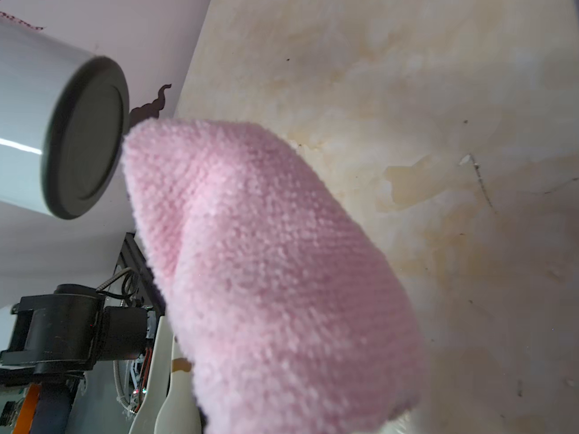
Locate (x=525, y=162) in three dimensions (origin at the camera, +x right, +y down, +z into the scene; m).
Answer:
(0.115, -0.025, 0.151)

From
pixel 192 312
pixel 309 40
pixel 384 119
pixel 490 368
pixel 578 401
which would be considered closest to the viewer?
pixel 192 312

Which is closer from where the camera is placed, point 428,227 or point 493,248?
point 493,248

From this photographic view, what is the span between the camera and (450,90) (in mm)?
186

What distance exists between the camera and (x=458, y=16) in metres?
0.19

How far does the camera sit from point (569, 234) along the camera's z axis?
135 mm

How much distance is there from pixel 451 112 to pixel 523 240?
7.9cm

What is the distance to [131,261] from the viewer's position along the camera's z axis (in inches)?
23.21

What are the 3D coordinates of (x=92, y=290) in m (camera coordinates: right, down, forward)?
(-0.248, 0.086, 0.369)

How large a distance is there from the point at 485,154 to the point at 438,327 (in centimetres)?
9.0

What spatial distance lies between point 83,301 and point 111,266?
0.36 metres

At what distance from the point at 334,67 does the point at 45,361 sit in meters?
0.41

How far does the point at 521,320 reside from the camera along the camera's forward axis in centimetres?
14.1

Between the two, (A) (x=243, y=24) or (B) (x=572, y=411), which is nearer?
(B) (x=572, y=411)

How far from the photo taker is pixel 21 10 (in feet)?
1.58

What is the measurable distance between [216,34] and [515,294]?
22.22 inches

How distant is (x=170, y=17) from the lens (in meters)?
0.62

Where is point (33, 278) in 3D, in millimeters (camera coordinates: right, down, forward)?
(-518, 115, 586)

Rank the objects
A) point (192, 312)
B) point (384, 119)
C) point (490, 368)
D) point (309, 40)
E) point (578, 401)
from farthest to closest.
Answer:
1. point (309, 40)
2. point (384, 119)
3. point (490, 368)
4. point (578, 401)
5. point (192, 312)

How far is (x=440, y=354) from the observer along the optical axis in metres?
0.16

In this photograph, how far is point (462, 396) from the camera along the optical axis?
15.1 centimetres

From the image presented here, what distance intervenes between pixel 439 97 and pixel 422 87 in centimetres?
1.6
